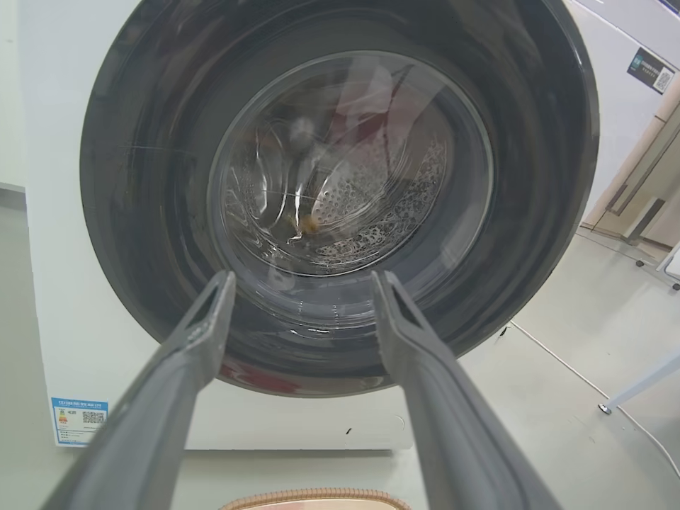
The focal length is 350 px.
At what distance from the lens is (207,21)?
234 millimetres

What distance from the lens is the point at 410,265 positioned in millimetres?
461

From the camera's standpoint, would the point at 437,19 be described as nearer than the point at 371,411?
Yes

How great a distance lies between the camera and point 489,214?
1.335ft

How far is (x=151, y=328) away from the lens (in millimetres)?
340

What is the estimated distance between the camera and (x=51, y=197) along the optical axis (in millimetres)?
276

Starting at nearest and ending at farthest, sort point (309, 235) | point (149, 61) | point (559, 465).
point (149, 61) → point (309, 235) → point (559, 465)

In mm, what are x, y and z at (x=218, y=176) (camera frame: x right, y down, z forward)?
(-114, -74, 317)

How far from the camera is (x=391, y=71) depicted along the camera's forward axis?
304mm

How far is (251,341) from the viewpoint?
1.293ft

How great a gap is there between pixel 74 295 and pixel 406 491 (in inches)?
25.72

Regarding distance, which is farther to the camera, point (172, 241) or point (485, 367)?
point (485, 367)

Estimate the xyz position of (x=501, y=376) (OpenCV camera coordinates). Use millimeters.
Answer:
(532, 403, 1175)

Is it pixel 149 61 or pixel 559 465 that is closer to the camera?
pixel 149 61

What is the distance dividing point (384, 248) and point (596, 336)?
5.634 feet

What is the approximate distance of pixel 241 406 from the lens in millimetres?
493

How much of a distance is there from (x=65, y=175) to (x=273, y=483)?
561 millimetres

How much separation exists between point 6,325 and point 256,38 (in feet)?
2.41

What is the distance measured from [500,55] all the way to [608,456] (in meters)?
1.23

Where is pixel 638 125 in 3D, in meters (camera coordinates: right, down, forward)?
(0.316, -0.137, 0.393)

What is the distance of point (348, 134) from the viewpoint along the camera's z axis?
0.36 metres

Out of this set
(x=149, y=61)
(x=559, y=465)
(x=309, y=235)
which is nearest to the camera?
(x=149, y=61)

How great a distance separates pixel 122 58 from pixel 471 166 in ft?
1.10
